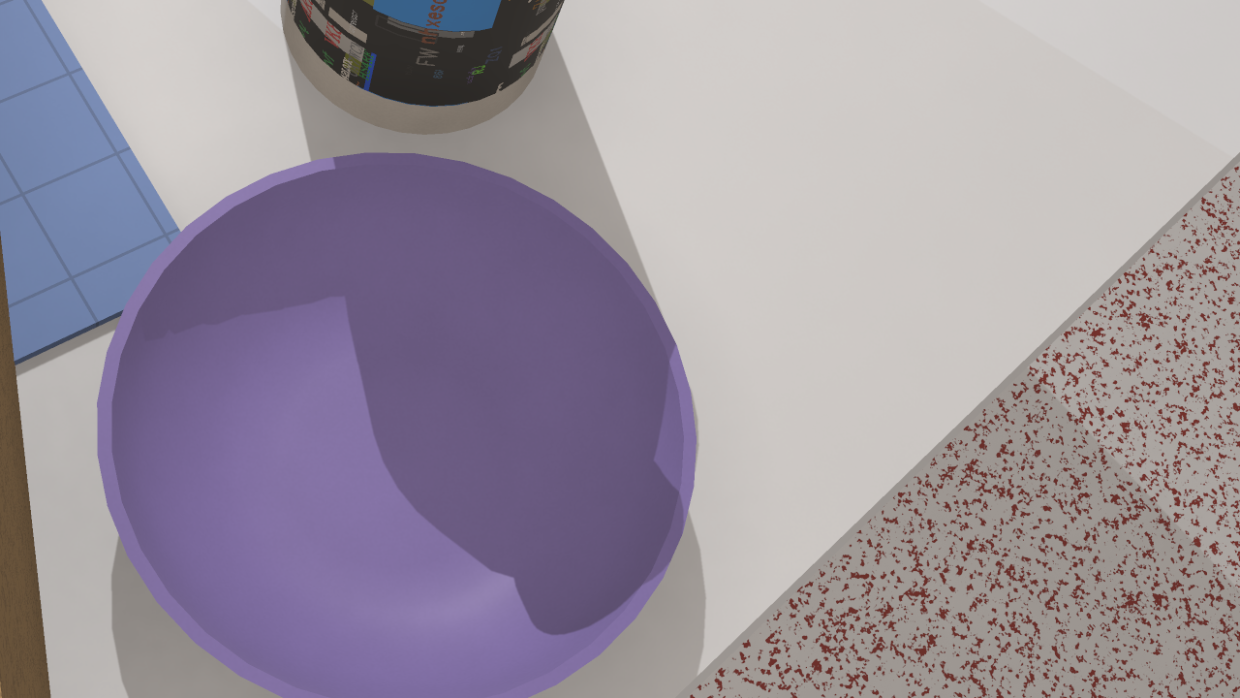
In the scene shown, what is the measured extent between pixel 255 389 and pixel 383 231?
1.89 inches

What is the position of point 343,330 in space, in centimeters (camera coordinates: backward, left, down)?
(-42.0, 6.6, -0.4)

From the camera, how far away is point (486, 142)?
45.1cm

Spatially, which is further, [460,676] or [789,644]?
[789,644]

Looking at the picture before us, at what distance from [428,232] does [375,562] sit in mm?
80

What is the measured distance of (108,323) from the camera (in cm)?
41.1

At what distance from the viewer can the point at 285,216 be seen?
0.408 m

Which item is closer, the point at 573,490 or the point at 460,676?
the point at 460,676

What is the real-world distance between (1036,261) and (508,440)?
0.158 m

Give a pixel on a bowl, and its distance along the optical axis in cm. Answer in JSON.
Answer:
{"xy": [396, 433], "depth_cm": 41.4}

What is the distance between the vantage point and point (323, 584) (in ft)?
1.302

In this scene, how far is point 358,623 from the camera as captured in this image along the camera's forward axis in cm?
39.3

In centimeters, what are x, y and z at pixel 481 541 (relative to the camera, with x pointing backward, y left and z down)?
(-40.9, 3.2, 4.5)

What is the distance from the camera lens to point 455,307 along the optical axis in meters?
0.426

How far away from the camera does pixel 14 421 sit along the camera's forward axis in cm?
35.7

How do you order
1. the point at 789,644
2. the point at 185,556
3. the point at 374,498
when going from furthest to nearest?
the point at 789,644, the point at 374,498, the point at 185,556

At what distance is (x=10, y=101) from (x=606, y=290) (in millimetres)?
150

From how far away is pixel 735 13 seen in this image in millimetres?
484
